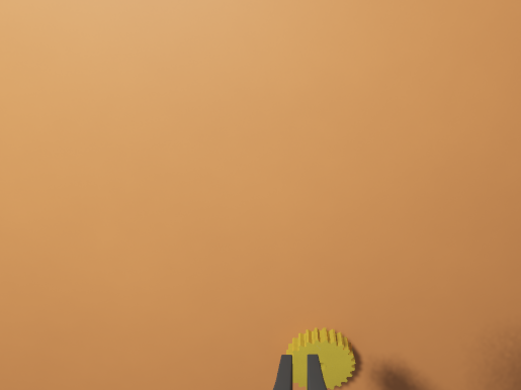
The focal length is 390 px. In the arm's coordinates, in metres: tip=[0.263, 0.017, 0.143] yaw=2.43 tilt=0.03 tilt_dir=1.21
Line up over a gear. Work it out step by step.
Gear: pixel (329, 353)
Going straight down, the gripper lands at: (297, 255)
Gap right in the picture ≈ 0.018 m
Gap up in the picture ≈ -0.059 m
Picture right, in the arm's axes = (cos(yaw), sin(yaw)) = (cos(2.43), sin(2.43)) = (-0.757, 0.653)
Picture up, in the arm's axes = (-sin(yaw), cos(yaw)) = (-0.653, -0.757)
Move = gap right * picture right + gap up * picture up = 0.018 * (-0.757, 0.653) + (-0.059) * (-0.653, -0.757) = (0.025, 0.056) m
New position = tip + move = (0.263, 0.017) + (0.025, 0.056) = (0.288, 0.073) m
Distance to move = sqrt(0.025^2 + 0.056^2) = 0.061 m
Already lined up (within 0.02 m)? 0.061 >= 0.02, so no
